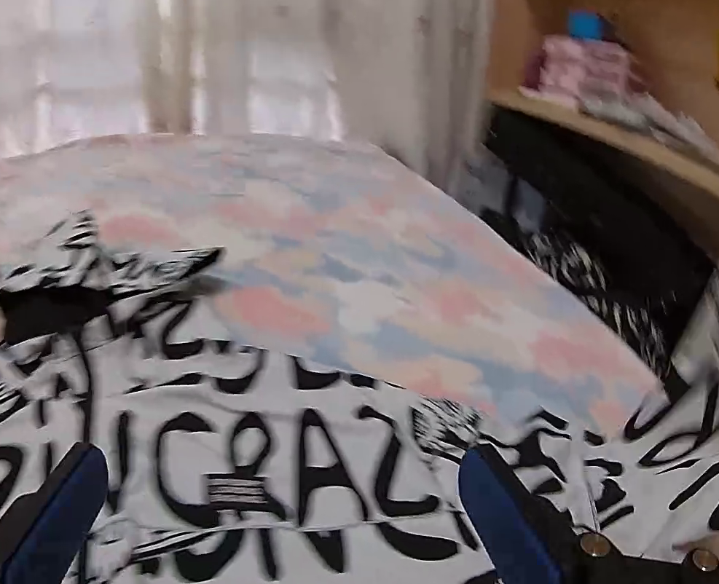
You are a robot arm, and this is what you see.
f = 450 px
**Question:** Measure point (266, 151) to point (533, 12), straight line. I need it in inches.
**Answer:** 36.0 inches

**Question:** Depth estimate for point (533, 12), please. I need it in inches.
**Answer:** 42.6 inches

**Question:** Kindly provide the distance between point (570, 148) and point (573, 217). I need it in inches.
**Answer:** 7.5 inches

**Question:** Between point (307, 457) and point (614, 531), what's the distance? I need it in inches.
**Answer:** 10.5 inches

**Question:** I'm trying to tell which is farther from the camera, point (123, 403) or point (570, 148).
**Answer:** point (570, 148)

**Question:** Does point (614, 531) fall at a range of less than 6 inches from the camera? Reply YES or NO.
**Answer:** NO

**Question:** With point (307, 457) as zero, what's the depth of point (573, 217)? I need it in inches.
**Answer:** 24.6 inches

